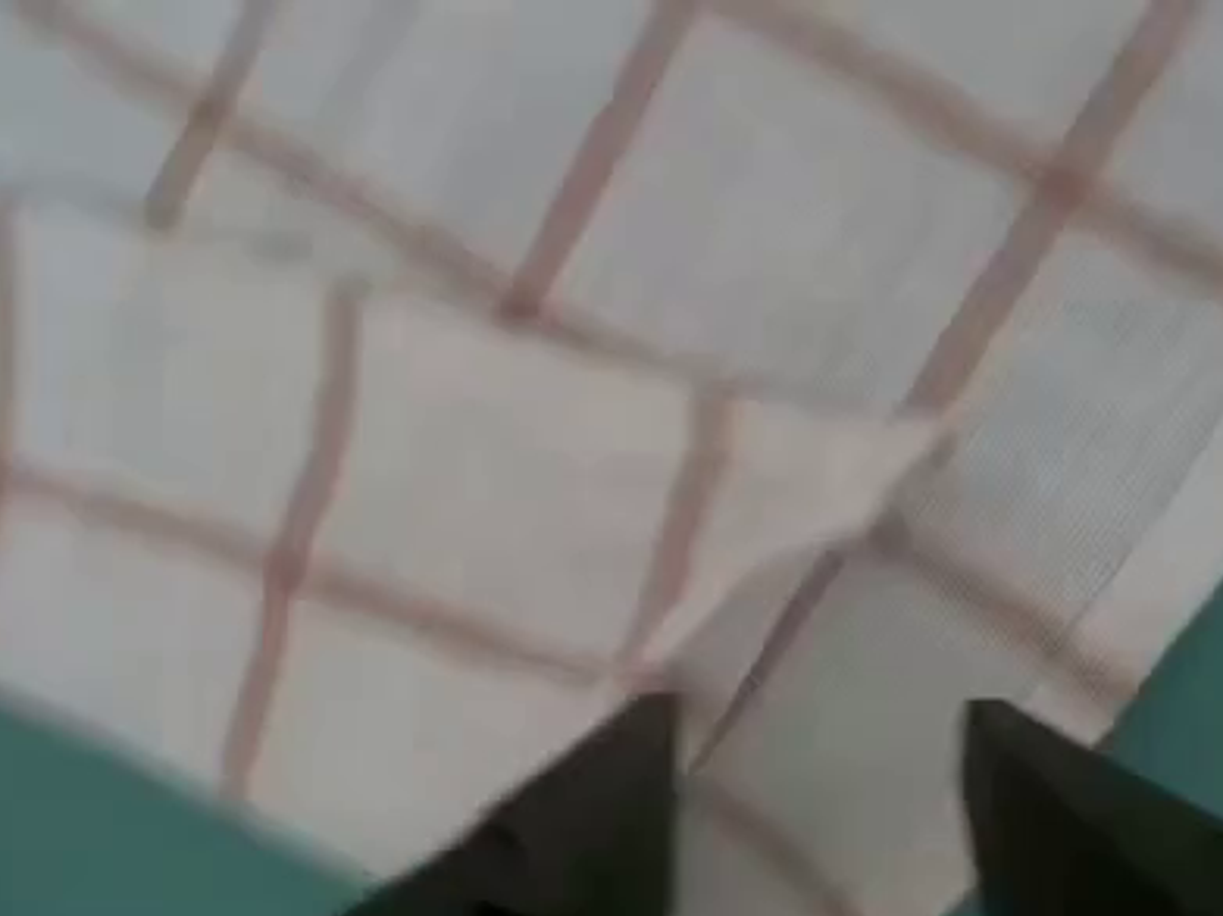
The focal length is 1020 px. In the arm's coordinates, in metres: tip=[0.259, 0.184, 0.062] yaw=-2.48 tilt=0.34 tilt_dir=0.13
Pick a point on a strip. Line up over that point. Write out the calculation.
Strip: at (611, 129)
Where the gripper would land: (891, 635)
Offset right in the picture ≈ -0.043 m
Offset up in the picture ≈ 0.074 m
Picture right, in the arm's axes = (cos(yaw), sin(yaw)) = (cos(-2.48), sin(-2.48)) = (-0.789, -0.614)
Picture up, in the arm's axes = (-sin(yaw), cos(yaw)) = (0.614, -0.789)
Move = offset right · picture right + offset up · picture up = -0.043 · (-0.789, -0.614) + 0.074 · (0.614, -0.789) = (0.079, -0.032) m
New position = tip + move = (0.259, 0.184) + (0.079, -0.032) = (0.338, 0.152) m
Distance to move = √(0.079² + (-0.032)²) = 0.085 m
Lined up before the move (within 0.02 m)? 0.085 ≥ 0.02, so no
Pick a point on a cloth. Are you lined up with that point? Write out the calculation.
Cloth: at (792, 232)
Where the gripper would land: (891, 635)
Offset right in the picture ≈ -0.015 m
Offset up in the picture ≈ 0.059 m
Picture right, in the arm's axes = (cos(yaw), sin(yaw)) = (cos(-2.48), sin(-2.48)) = (-0.789, -0.614)
Picture up, in the arm's axes = (-sin(yaw), cos(yaw)) = (0.614, -0.789)
Move = offset right · picture right + offset up · picture up = -0.015 · (-0.789, -0.614) + 0.059 · (0.614, -0.789) = (0.048, -0.037) m
New position = tip + move = (0.259, 0.184) + (0.048, -0.037) = (0.307, 0.147) m
Distance to move = √(0.048² + (-0.037)²) = 0.061 m
Lined up (within 0.02 m)? 0.061 ≥ 0.02, so no
